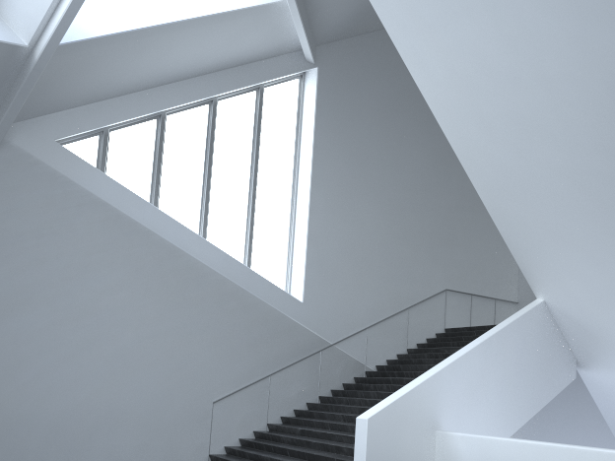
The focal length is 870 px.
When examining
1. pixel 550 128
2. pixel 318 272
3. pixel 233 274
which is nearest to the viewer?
pixel 550 128

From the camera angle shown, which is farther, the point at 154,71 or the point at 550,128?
the point at 154,71

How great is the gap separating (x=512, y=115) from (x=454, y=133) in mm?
1990

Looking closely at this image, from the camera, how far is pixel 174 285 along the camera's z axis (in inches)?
732

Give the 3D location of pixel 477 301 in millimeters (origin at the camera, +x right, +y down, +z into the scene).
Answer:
(4951, 2078, 25121)

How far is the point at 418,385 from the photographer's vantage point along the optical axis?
45.2 feet

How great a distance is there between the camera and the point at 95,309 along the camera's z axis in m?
17.4

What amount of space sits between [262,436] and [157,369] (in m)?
2.83

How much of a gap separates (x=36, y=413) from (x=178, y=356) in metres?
3.19

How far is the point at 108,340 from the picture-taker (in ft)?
57.4

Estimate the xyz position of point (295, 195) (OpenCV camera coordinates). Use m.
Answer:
(-0.29, -0.85, 21.65)

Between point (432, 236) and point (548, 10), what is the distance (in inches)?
544

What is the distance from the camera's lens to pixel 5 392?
16.1m

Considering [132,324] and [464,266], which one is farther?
[464,266]

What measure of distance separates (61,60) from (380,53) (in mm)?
9914

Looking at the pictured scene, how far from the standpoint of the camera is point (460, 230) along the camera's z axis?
81.7 ft

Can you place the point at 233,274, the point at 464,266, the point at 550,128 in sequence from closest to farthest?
the point at 550,128, the point at 233,274, the point at 464,266

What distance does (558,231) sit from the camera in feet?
48.0

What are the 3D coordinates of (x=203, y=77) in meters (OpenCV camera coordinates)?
(-2.26, -3.35, 19.62)

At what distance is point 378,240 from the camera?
22703mm

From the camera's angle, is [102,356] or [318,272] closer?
[102,356]

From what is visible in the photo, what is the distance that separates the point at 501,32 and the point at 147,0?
7.95 meters

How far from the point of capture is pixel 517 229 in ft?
51.8
